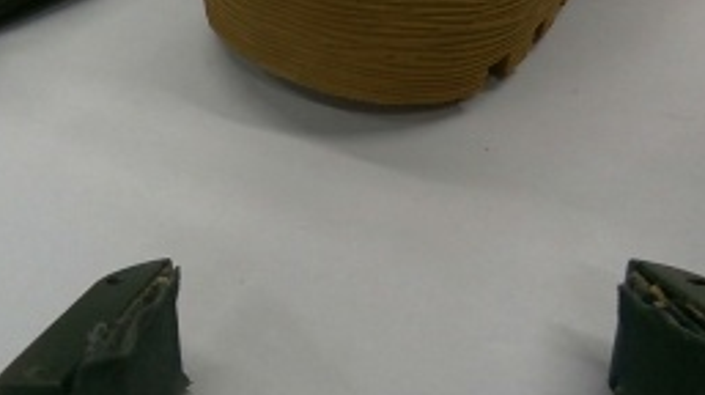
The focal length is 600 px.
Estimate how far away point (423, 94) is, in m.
0.13
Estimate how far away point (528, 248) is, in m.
0.12
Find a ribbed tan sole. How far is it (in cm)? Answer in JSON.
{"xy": [379, 17], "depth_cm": 11.8}
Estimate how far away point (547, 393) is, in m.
0.10
